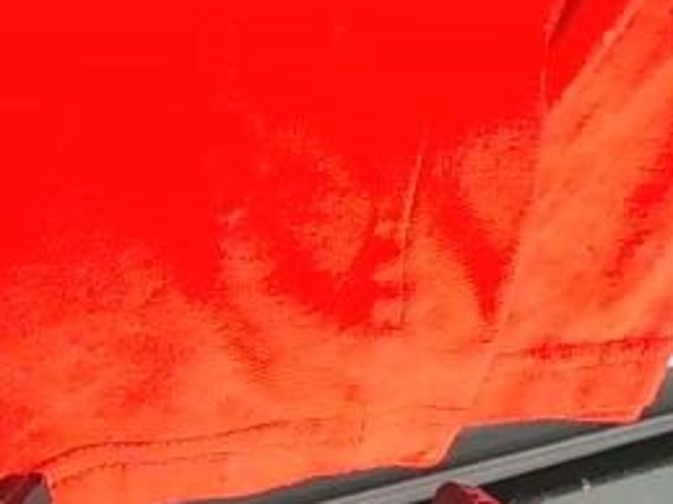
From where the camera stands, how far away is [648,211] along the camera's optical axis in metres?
0.259

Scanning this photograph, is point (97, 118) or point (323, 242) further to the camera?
point (323, 242)

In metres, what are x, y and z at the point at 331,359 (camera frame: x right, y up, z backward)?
(-0.001, -0.024, -0.223)

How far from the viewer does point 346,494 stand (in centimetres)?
27.2

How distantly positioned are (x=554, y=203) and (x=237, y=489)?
9.9 centimetres

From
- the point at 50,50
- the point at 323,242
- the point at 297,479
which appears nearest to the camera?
the point at 50,50

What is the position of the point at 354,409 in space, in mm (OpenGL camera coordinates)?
(4, -37, -235)

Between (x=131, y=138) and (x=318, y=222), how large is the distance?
0.044m

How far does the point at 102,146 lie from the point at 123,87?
1.1cm

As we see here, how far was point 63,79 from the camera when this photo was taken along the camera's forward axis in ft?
0.553

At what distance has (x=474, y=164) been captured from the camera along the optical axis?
0.216 m

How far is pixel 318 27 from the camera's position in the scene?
18.6cm

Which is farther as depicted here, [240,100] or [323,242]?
[323,242]

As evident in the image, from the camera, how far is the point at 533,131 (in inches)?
8.67

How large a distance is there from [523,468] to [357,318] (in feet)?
0.365

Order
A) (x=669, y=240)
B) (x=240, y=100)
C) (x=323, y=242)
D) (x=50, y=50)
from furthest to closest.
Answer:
(x=669, y=240)
(x=323, y=242)
(x=240, y=100)
(x=50, y=50)

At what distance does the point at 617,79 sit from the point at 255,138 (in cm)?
8.6

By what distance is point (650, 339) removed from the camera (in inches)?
11.02

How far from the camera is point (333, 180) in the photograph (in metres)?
0.203

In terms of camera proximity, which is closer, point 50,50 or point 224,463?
point 50,50

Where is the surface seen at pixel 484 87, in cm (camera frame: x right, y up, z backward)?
(2.9, 3.2, -20.9)

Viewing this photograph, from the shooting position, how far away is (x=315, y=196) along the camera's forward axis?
203mm

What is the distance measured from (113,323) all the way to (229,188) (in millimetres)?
35
